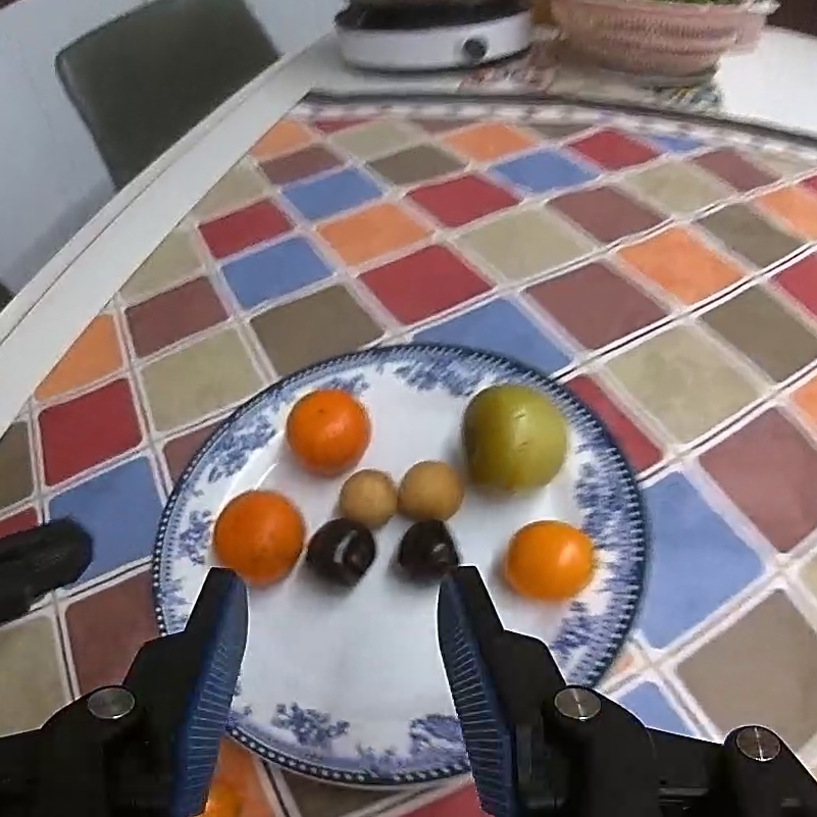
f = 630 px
Please tell me the depth of the small dark fruit seen at (341, 553) as seen from the camera. Use cm.

24.9 cm

The small dark fruit seen at (341, 553) and the blue-and-white plate seen at (341, 696): distance? Use cm.

5.8 cm

Looking at the picture, what's the actual width of the small dark fruit seen at (341, 553)? Use cm.

2.6 cm

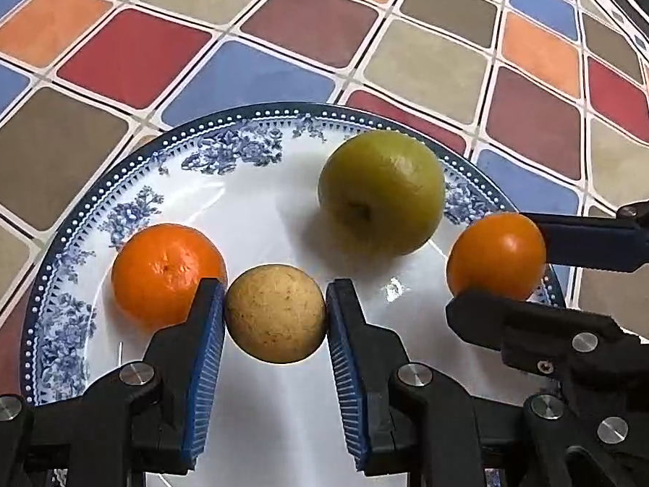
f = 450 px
Please tell me the depth of the large green fruit seen at (382, 185) as seen from the camera. Use cm.

15.0 cm

The tan fruit seen at (273, 309) and the large green fruit seen at (382, 185): distance? Use cm.

6.4 cm

Looking at the picture, what's the actual width of the large green fruit seen at (382, 185)? Use cm.

4.7 cm

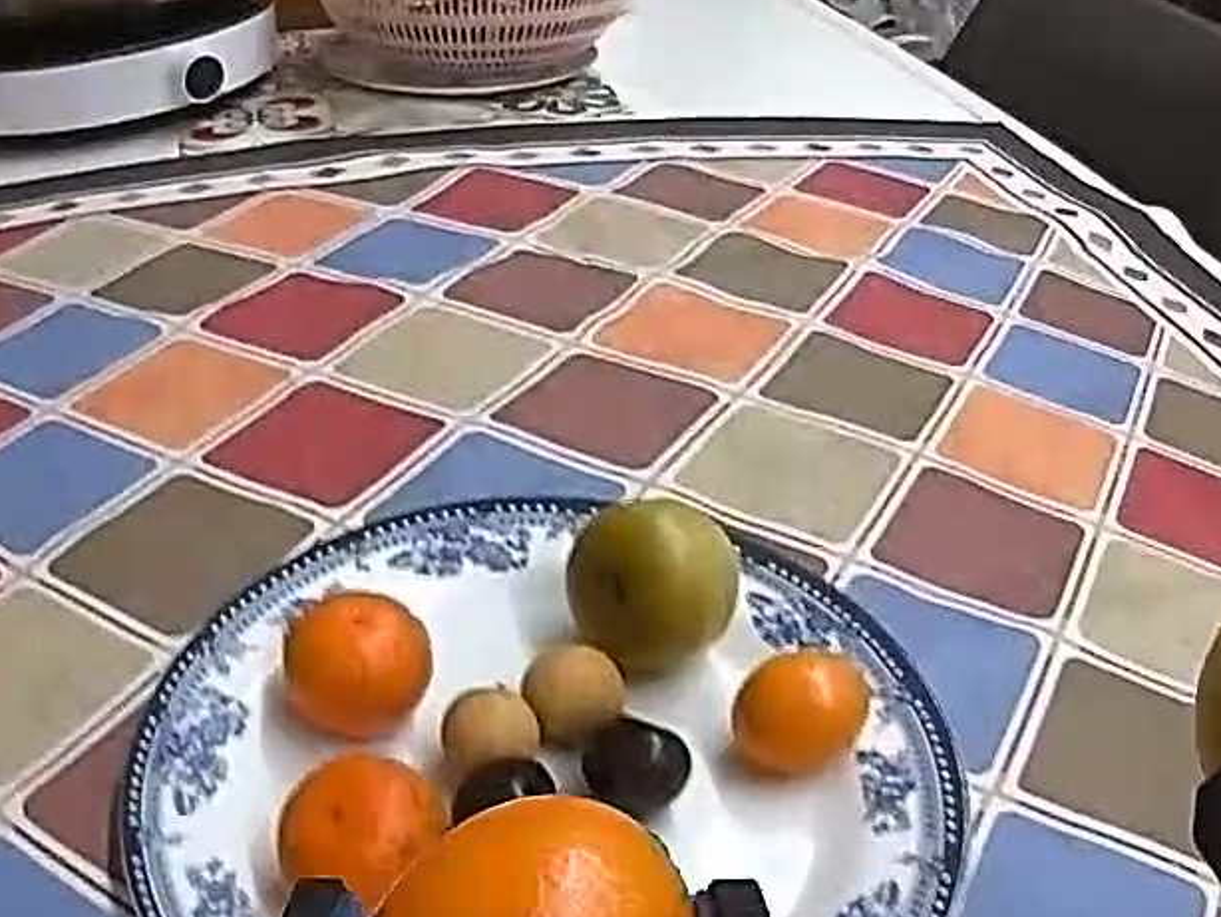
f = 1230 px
Please tell me the depth of the green fruit seen at (653, 567) as seen from the camera. Use cm.

33.0 cm

The green fruit seen at (653, 567) and the plate seen at (852, 854): distance? Use cm.

9.3 cm

Looking at the picture, what's the actual width of the green fruit seen at (653, 567)? Use cm.

4.8 cm

